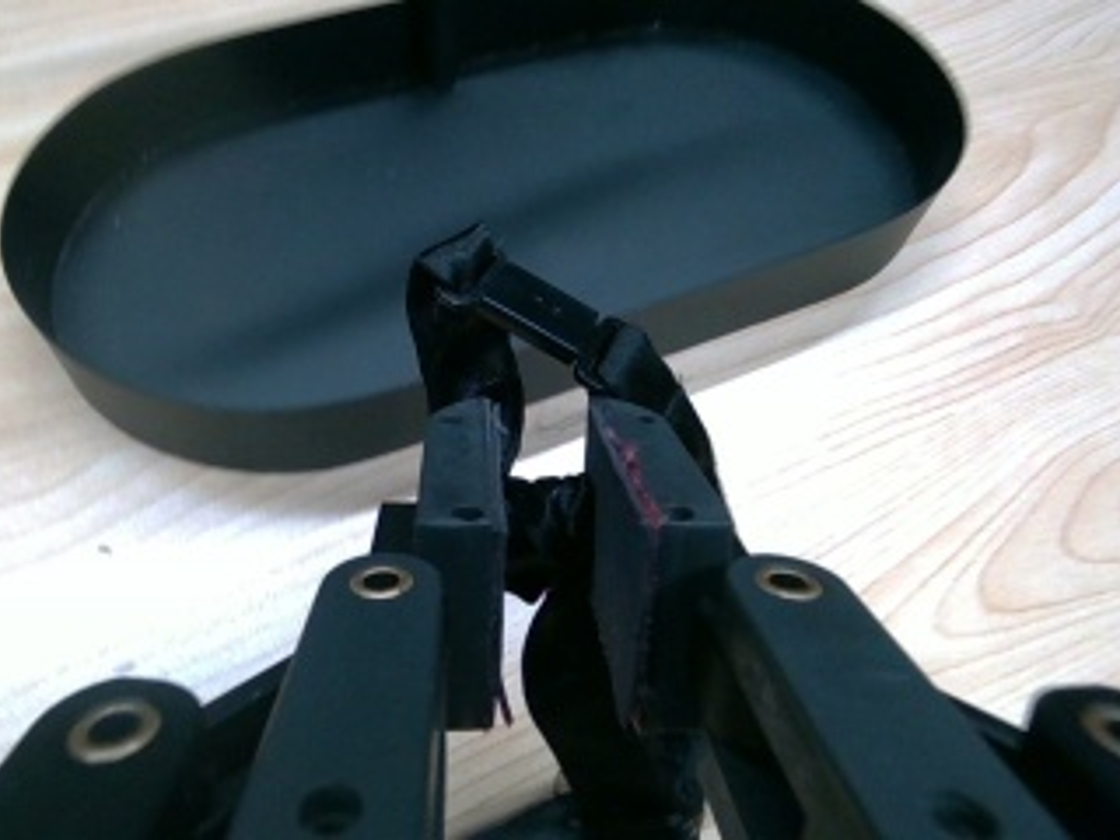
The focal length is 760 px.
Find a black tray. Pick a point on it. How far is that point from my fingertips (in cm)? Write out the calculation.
Where the fingertips would meet: at (530, 471), depth ~ 11.4 cm
Black tray: at (698, 148), depth ~ 26.8 cm
Ahead = object depth - fingertip depth = 26.8 - 11.4 = 15.4 cm
Right of the fingertips ~ 7.3 cm
Down from the fingertips ~ -10.4 cm
Total distance = sqrt(ahead**2 + right**2 + down**2) = sqrt(15.4**2 + 7.3**2 + (-10.4)**2) = 20.0 cm
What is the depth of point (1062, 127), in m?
0.285
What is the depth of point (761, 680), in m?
0.062
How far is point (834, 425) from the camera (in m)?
0.209
